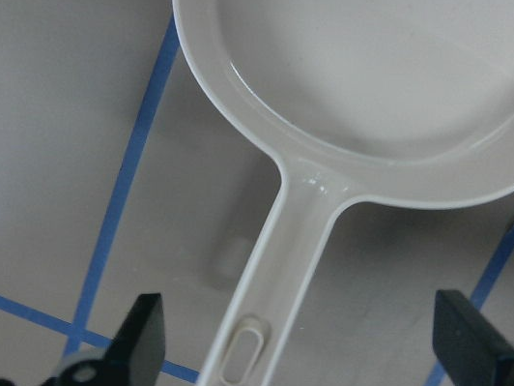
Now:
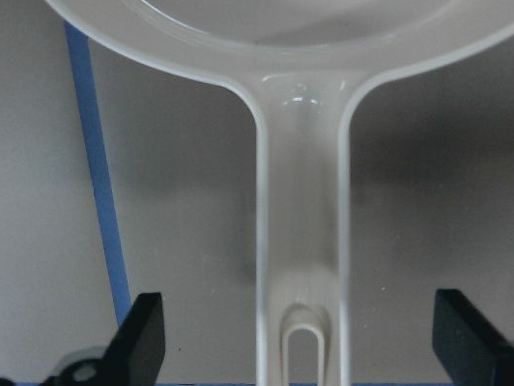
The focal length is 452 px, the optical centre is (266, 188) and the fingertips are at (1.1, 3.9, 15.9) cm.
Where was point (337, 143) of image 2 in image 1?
[326, 224]
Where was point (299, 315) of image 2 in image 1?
[252, 322]
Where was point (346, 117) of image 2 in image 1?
[338, 211]
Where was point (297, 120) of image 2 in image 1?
[306, 195]
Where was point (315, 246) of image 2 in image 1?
[282, 281]
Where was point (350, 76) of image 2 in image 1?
[353, 186]
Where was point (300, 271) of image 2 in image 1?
[265, 293]
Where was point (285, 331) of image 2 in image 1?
[239, 328]
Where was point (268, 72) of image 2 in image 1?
[301, 155]
